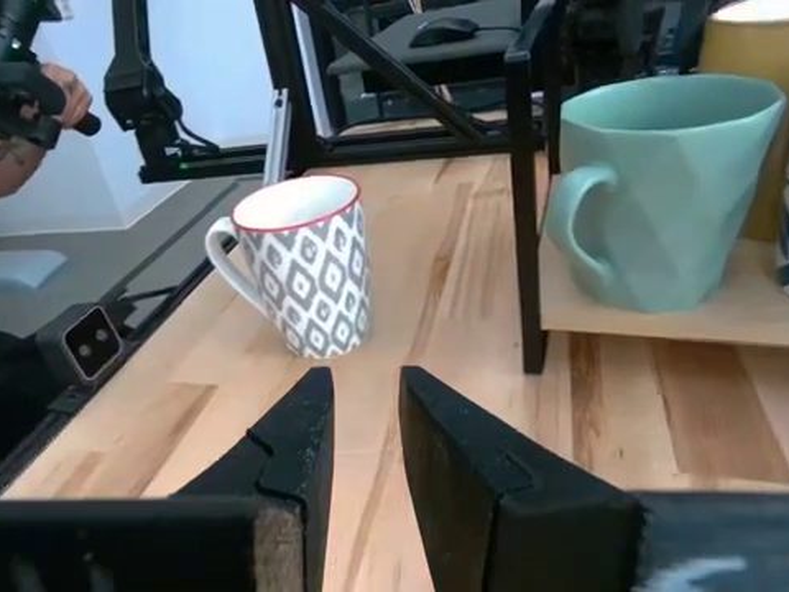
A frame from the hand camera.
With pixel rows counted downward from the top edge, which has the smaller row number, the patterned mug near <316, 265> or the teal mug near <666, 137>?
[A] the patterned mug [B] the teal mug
[B] the teal mug
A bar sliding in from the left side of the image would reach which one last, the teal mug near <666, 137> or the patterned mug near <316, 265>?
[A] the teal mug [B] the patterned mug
[A] the teal mug
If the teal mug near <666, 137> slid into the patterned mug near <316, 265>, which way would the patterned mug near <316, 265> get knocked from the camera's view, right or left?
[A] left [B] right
[A] left
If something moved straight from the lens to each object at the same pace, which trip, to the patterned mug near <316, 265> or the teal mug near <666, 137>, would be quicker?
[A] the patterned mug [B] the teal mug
[B] the teal mug
